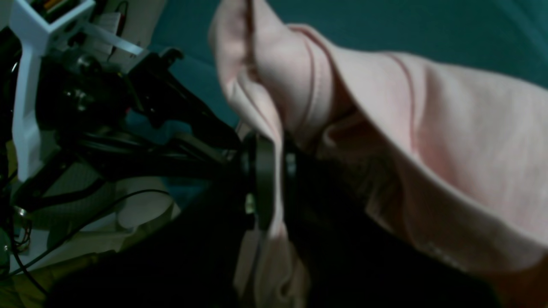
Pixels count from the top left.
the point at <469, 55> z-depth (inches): 5
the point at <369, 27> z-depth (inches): 7
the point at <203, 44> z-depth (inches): 12
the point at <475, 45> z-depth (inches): 5
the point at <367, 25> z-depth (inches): 7
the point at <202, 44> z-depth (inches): 12
